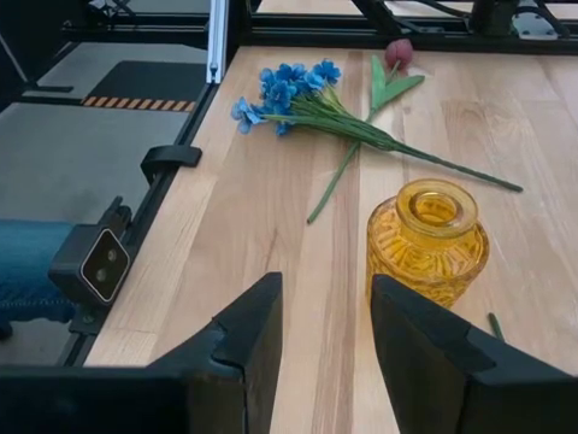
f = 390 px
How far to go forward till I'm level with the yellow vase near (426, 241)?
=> 101 mm
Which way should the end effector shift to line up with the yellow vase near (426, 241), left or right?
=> right
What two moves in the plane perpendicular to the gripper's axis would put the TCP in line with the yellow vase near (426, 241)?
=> right 64 mm and down 32 mm
